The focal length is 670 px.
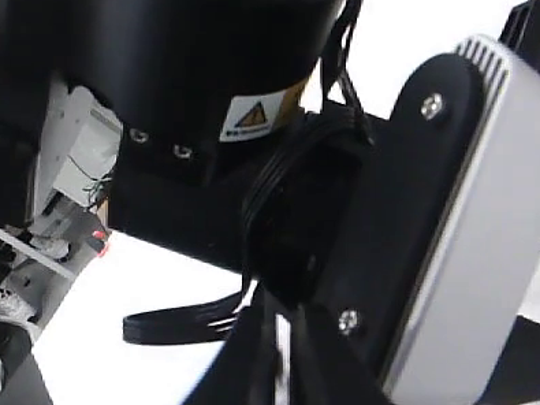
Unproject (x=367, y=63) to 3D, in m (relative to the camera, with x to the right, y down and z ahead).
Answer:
(0.079, -0.112, 0.536)

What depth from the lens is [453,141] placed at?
12.1 centimetres

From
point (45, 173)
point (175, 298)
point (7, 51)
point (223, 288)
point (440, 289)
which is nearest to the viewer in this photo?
point (440, 289)

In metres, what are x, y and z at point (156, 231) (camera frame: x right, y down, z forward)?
(-0.032, 0.008, 0.186)

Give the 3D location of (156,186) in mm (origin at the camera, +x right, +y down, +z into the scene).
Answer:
(-30, -4, 176)

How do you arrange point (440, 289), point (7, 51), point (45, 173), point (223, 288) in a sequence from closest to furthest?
1. point (440, 289)
2. point (7, 51)
3. point (45, 173)
4. point (223, 288)

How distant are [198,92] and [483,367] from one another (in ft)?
0.265

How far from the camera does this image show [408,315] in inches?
4.83

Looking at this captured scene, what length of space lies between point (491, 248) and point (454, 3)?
15.92 inches

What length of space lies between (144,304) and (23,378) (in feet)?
0.713

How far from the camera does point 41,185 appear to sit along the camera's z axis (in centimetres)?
19.3

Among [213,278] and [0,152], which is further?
[213,278]

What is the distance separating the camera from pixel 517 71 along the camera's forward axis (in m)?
0.117

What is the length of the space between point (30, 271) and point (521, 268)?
3.574 meters

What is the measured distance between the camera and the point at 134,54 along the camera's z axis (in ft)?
0.462

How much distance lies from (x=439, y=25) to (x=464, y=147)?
15.41 inches

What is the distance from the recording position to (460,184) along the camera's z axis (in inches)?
4.74

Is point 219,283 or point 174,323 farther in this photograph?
point 219,283

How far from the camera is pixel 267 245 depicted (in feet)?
0.571

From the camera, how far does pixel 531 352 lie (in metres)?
0.184

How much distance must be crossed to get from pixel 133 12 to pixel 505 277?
0.291ft

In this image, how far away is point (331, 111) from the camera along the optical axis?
170mm

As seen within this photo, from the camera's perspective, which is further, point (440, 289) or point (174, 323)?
point (174, 323)
